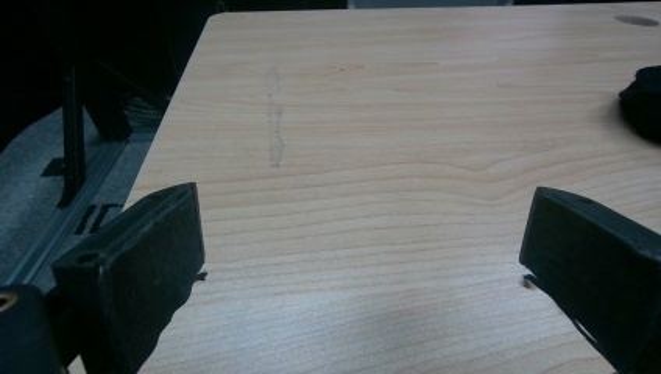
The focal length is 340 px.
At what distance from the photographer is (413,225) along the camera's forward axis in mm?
170

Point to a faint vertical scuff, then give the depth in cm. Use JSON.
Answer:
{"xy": [275, 117], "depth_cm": 24.6}

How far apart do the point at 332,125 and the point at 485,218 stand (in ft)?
0.388

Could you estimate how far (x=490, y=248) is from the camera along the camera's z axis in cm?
15.9

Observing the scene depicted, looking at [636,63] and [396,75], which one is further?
[636,63]

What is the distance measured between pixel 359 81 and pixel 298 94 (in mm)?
57

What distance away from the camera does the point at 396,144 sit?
0.222 metres

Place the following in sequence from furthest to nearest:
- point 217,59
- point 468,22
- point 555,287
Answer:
point 468,22 → point 217,59 → point 555,287

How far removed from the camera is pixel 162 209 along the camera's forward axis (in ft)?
0.247

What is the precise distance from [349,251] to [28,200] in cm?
122.9

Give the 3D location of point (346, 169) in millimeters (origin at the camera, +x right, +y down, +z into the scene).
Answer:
(11, -10, 202)

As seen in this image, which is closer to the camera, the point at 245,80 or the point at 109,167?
the point at 245,80

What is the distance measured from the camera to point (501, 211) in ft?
0.582

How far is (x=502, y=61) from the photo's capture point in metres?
0.331

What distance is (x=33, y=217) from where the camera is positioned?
3.087ft

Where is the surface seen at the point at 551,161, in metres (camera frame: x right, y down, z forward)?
(0.139, -0.016, 0.210)

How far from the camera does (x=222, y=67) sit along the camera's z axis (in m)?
0.314

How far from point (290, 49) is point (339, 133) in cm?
16.6
